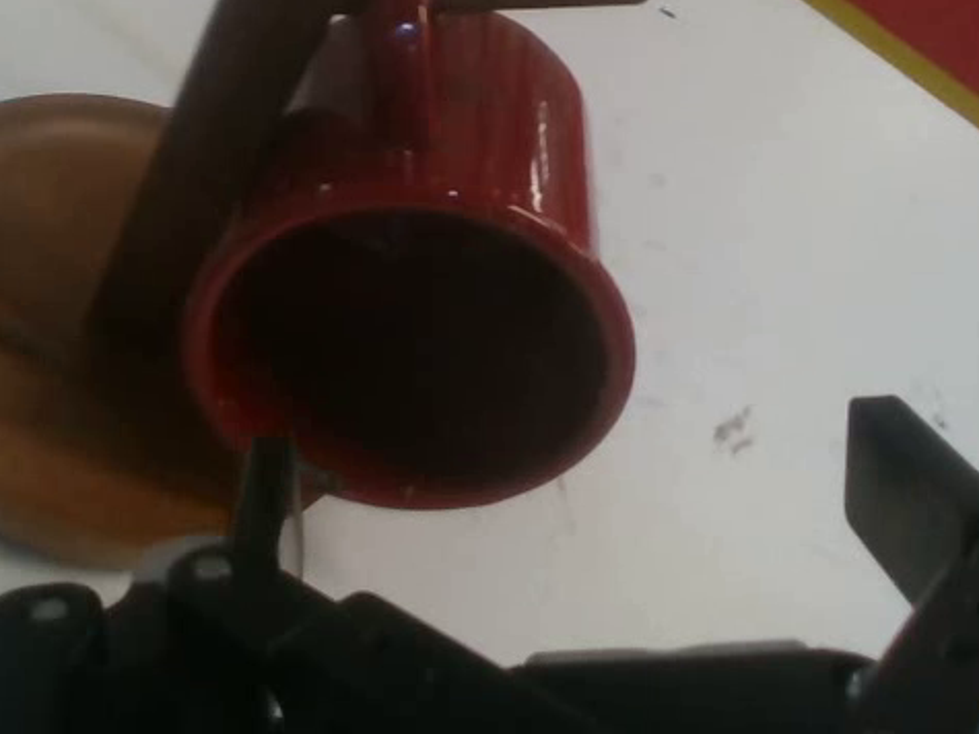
the red mug at <407, 310> depth (from camera)	34.3 cm.
the red mug at <407, 310> est. width	8.9 cm.
